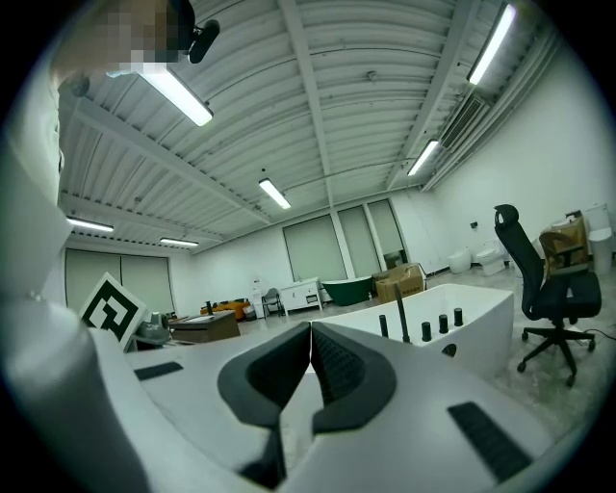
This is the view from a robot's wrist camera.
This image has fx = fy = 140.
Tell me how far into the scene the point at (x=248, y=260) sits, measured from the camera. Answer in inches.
175.2 inches
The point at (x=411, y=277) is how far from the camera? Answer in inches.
90.4 inches
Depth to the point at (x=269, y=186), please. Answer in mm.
2321 millimetres
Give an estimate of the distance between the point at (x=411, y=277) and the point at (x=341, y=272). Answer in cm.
202.5 centimetres
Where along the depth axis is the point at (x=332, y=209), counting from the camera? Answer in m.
4.248 metres
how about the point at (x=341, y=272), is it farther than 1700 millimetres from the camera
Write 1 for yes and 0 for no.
1
